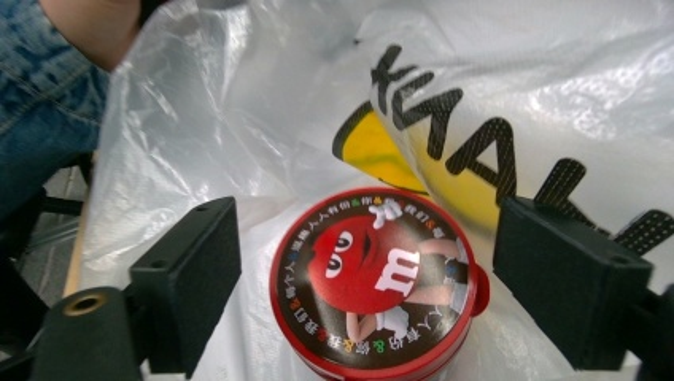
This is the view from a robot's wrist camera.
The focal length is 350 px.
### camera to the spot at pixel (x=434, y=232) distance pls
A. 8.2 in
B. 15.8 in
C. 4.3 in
C.

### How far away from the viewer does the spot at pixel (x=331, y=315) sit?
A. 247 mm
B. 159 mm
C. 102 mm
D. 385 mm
C.

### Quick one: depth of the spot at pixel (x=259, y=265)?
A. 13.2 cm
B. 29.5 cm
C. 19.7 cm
C.

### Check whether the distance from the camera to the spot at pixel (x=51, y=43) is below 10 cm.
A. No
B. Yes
A.

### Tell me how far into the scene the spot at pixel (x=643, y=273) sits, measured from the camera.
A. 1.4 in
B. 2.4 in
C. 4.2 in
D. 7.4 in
B.

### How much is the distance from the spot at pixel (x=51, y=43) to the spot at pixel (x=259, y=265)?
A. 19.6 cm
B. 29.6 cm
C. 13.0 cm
A.

